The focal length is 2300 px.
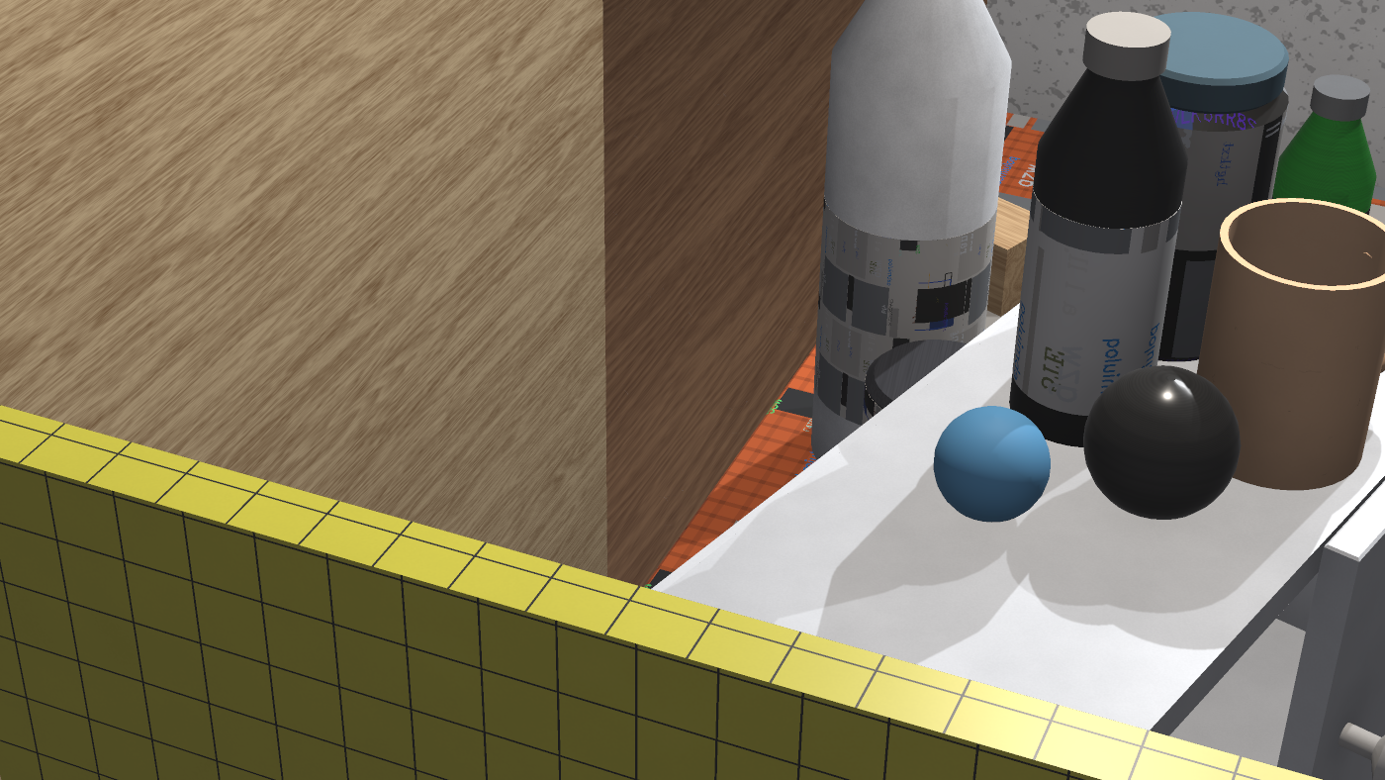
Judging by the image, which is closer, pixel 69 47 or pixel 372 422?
pixel 69 47

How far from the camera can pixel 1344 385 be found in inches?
33.36

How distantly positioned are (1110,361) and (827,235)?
31.8 centimetres

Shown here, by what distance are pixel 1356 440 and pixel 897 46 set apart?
32.5cm

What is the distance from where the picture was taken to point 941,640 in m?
0.80

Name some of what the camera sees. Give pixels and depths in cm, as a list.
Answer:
- bottle [1099, 230]: 83.9 cm

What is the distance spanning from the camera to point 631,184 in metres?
3.26

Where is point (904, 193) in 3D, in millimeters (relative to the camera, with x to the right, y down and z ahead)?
(103, -96, 1120)

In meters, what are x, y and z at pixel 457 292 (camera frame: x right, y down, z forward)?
(-0.160, -0.067, 1.571)

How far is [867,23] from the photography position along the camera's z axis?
3.619 feet

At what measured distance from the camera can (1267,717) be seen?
3.468 ft

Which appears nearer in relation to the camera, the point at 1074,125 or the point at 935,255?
the point at 1074,125

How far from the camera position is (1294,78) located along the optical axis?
4.977 ft

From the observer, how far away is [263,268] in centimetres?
132.1

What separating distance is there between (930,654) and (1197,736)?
302 mm

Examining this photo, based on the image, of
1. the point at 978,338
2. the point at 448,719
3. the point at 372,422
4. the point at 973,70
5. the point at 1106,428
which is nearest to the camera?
the point at 448,719

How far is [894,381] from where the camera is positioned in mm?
1111

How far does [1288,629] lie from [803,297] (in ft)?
6.31
